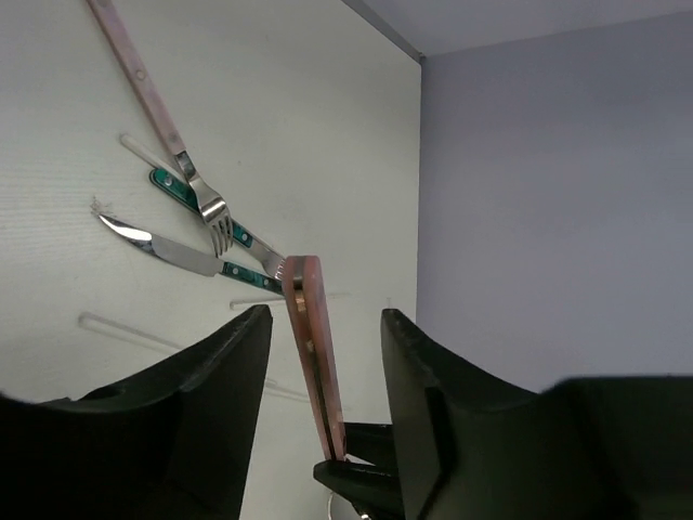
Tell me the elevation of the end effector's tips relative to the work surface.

about 8.1 inches

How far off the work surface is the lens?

about 11.1 inches

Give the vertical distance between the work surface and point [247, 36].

about 0.0 inches

